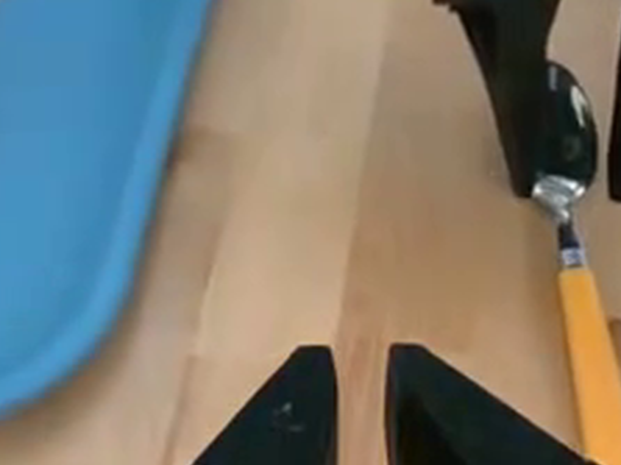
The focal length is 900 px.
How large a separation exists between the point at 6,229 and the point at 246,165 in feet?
0.306

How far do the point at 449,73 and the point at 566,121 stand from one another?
6.2 centimetres

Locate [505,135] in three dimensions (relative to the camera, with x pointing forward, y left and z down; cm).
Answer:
(32.0, -6.8, -3.4)

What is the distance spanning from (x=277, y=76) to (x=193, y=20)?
43mm

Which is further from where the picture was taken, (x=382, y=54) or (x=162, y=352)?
(x=382, y=54)

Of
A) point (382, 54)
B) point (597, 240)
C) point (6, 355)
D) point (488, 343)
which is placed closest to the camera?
point (6, 355)

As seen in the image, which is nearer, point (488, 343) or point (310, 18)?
point (488, 343)

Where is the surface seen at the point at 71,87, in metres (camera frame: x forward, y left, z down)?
(0.355, 0.096, -0.058)

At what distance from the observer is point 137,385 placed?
0.950 feet

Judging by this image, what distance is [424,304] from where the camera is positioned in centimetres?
32.7

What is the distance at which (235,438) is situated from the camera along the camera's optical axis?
7.9 centimetres

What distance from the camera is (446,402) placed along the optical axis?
88mm

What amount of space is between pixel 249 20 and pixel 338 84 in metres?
0.051

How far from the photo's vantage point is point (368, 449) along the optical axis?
291 mm

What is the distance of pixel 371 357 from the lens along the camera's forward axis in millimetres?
311

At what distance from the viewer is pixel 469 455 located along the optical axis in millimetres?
75

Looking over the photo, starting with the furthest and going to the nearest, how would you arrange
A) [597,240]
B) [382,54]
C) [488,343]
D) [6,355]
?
[382,54], [597,240], [488,343], [6,355]

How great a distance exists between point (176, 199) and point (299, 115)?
0.067 meters

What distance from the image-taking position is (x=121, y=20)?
1.252ft

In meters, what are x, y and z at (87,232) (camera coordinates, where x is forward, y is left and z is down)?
(0.315, 0.079, 0.000)

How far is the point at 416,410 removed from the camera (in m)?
0.087

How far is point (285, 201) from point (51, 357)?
113 millimetres

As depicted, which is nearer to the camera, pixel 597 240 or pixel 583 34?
pixel 597 240
